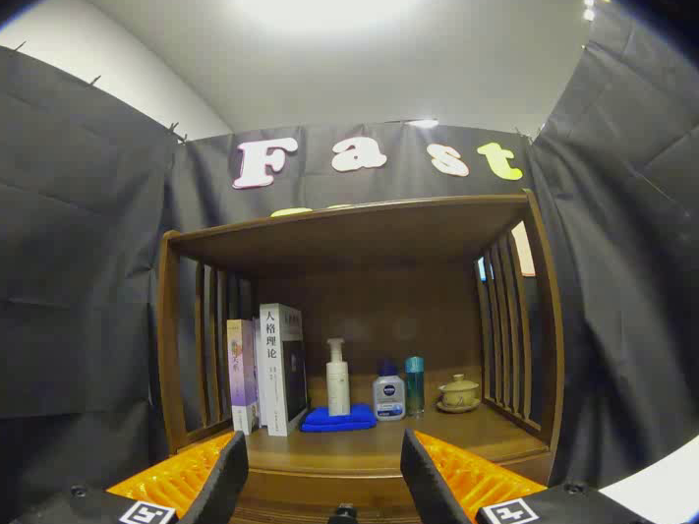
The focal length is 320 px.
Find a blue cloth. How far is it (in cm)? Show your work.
Location: (319, 421)
Edge pixels: (303, 421), (374, 415)
Apparent size = sqrt((374 - 303)^2 + (421 - 415)^2) = 71 px
Real size ≈ 12.8 cm
Distance = focal length * real size / apparent size = 320 * 12.8 / 71 = 57.7 cm
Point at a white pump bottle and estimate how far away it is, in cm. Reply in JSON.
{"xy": [336, 367], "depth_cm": 61.2}
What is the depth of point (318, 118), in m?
2.11
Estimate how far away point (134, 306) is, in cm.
92.9
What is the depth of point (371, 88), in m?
1.88
